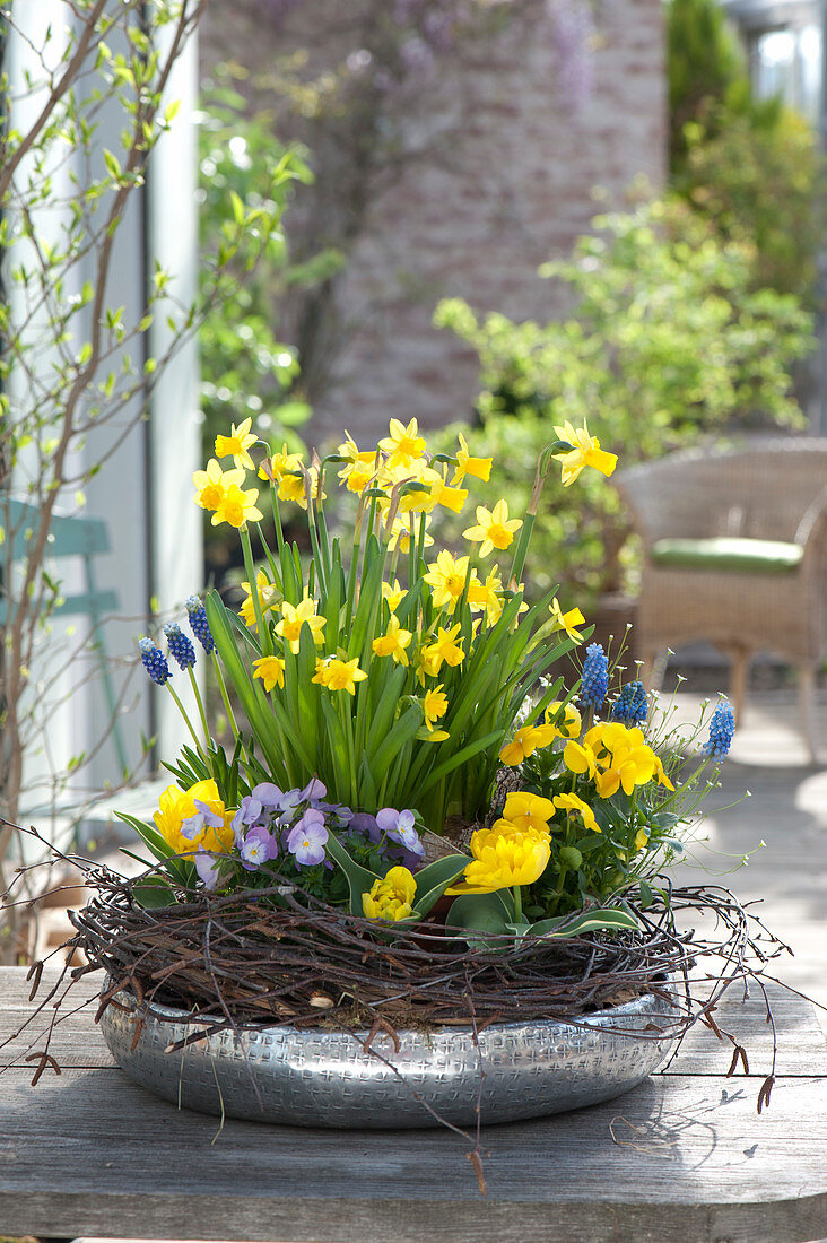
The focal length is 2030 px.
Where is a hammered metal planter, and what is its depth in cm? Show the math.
Location: (409, 1077)
Opposite edges: (121, 1067), (668, 1052)
Apparent size = sqrt((668 - 121)^2 + (1067 - 1052)^2) = 547 px
True size ≈ 39.2 cm
Distance from the camera = focal length * true size / apparent size = 2030 * 39.2 / 547 = 145.5 cm
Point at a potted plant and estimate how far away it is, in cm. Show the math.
Location: (402, 822)
Opposite edges: (392, 424), (411, 1120)
Apparent size = sqrt((411 - 392)^2 + (1120 - 424)^2) = 696 px
True size ≈ 52.6 cm
Distance from the camera = focal length * true size / apparent size = 2030 * 52.6 / 696 = 153.4 cm
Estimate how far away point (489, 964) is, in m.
1.451
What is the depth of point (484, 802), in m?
1.630
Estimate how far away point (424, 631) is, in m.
1.586
